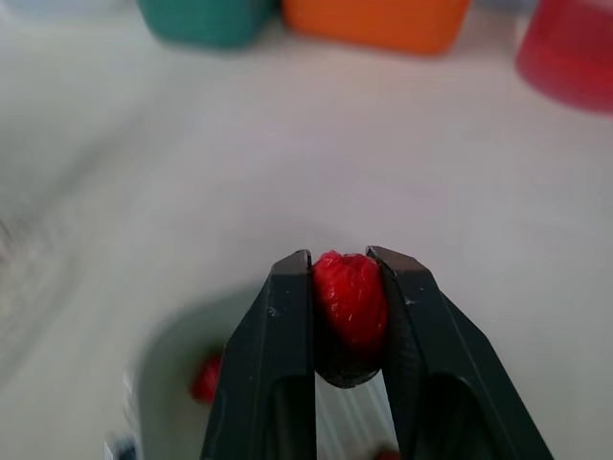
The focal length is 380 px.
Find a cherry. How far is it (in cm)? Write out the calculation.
Location: (349, 298)
Edge pixels: (348, 254), (354, 385)
Span in the image = √((354 - 348)² + (385 - 254)²) = 131 px
Real span ≈ 2.7 cm
Distance from the camera = focal length · real span / span in the image = 380 · 2.7 / 131 = 7.8 cm
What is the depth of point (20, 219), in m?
0.300
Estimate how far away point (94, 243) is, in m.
0.288
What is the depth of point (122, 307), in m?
0.258
